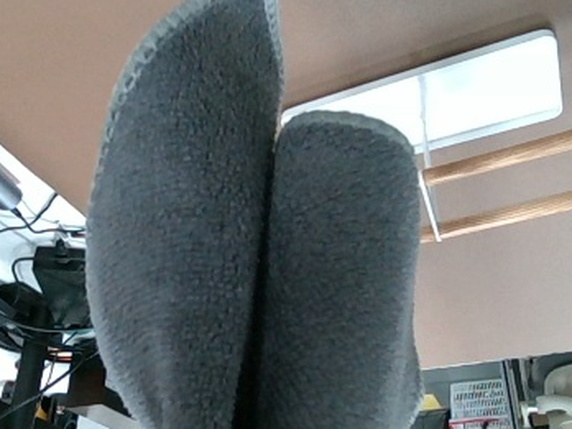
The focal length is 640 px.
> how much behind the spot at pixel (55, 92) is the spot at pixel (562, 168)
Approximately 0.088 meters
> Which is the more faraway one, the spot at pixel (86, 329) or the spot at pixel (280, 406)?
The spot at pixel (86, 329)
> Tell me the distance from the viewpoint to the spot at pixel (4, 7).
Approximately 0.503 meters
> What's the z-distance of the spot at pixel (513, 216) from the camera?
Approximately 0.527 meters
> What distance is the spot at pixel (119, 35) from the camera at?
Approximately 0.527 meters
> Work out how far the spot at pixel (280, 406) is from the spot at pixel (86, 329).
Approximately 0.878 meters
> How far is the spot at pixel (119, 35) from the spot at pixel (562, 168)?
Approximately 0.450 meters
